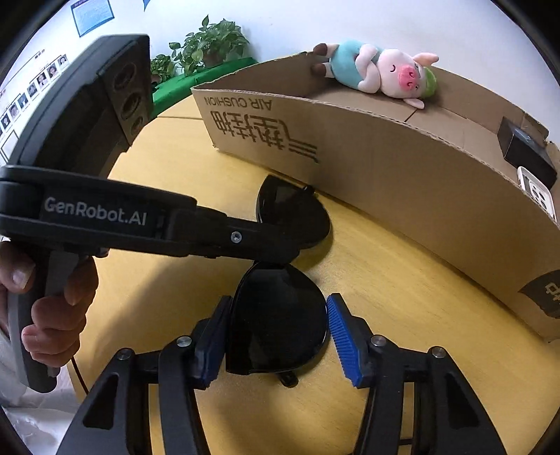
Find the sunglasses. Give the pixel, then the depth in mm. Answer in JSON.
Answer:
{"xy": [280, 322], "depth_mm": 104}

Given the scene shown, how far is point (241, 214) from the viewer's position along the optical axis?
17.9 centimetres

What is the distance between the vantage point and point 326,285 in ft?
0.434

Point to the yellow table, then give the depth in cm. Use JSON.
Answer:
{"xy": [403, 298], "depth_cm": 11.7}

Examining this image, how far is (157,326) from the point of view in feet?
0.442

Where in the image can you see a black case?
[525, 151]

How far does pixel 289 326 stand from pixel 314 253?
2.26 inches

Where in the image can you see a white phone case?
(537,191)

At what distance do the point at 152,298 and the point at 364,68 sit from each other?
0.398m

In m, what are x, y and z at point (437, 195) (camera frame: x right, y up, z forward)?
(0.083, 0.025, 0.089)

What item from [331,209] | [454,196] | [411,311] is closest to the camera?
[454,196]

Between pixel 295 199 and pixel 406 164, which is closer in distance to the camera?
pixel 406 164

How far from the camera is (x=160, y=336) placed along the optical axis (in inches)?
5.11

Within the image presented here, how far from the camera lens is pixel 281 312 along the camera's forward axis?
10.6cm

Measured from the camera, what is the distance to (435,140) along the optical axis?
2.68 inches

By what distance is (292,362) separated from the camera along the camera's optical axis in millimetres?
98

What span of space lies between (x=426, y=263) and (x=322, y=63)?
343 mm

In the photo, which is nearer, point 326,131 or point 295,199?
point 326,131

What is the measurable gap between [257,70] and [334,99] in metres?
0.127

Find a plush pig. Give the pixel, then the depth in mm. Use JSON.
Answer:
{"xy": [385, 72], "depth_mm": 217}

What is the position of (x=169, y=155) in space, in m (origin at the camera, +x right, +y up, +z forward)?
(-0.174, 0.136, 0.283)

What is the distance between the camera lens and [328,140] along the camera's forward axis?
119 millimetres
